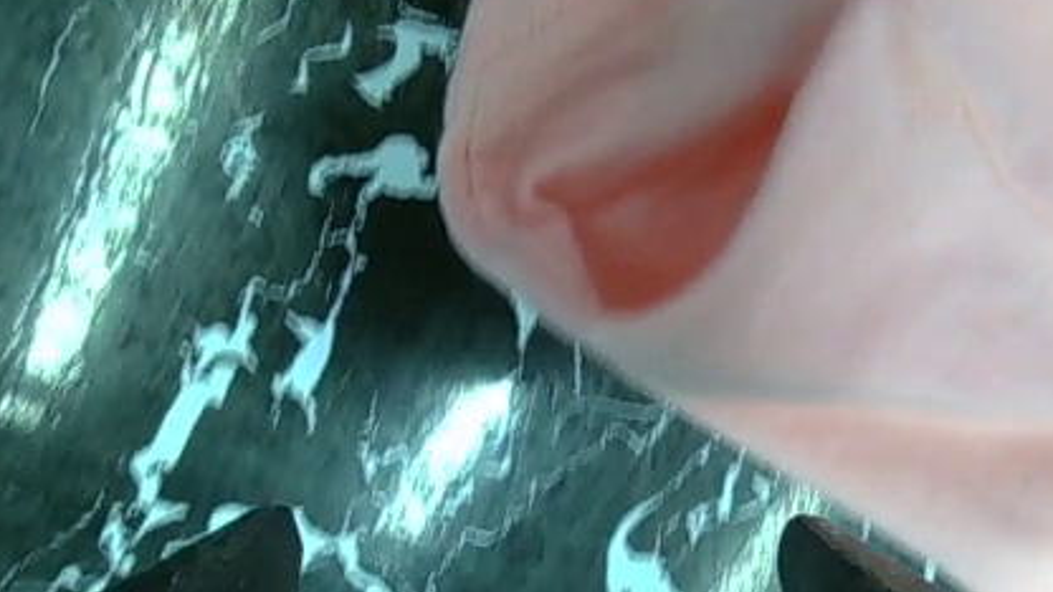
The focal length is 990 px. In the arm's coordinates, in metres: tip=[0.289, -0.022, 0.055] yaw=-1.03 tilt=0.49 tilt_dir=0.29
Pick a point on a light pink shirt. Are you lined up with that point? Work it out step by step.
Light pink shirt: at (920, 137)
Where the gripper would land: (508, 425)
Error right in the image: about 0.071 m
Error up in the image: about 0.056 m
Image right, in the arm's axes = (cos(yaw), sin(yaw)) = (cos(-1.03), sin(-1.03)) = (0.515, -0.857)
Image up, in the arm's axes = (-sin(yaw), cos(yaw)) = (0.857, 0.515)
Move = error right * image right + error up * image up = 0.071 * (0.515, -0.857) + 0.056 * (0.857, 0.515) = (0.085, -0.032) m
Goal = tip + move = (0.289, -0.022) + (0.085, -0.032) = (0.374, -0.054) m
Distance to move = sqrt(0.085^2 + (-0.032)^2) = 0.091 m
Lined up (within 0.02 m)? 0.091 >= 0.02, so no
